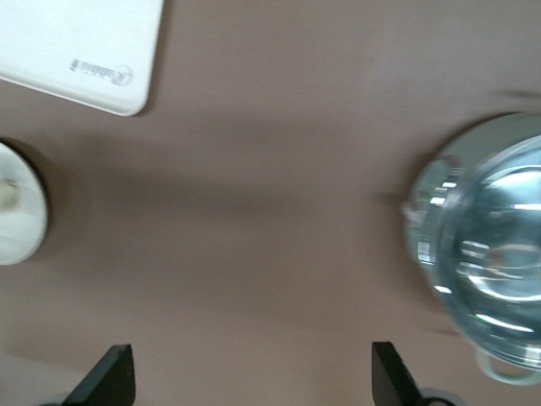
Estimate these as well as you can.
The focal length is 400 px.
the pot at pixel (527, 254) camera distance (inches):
17.0
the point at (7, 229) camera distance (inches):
24.3
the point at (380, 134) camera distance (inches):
19.1
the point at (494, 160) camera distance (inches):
13.8
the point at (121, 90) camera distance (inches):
20.8
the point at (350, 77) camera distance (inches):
18.7
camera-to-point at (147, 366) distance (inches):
25.5
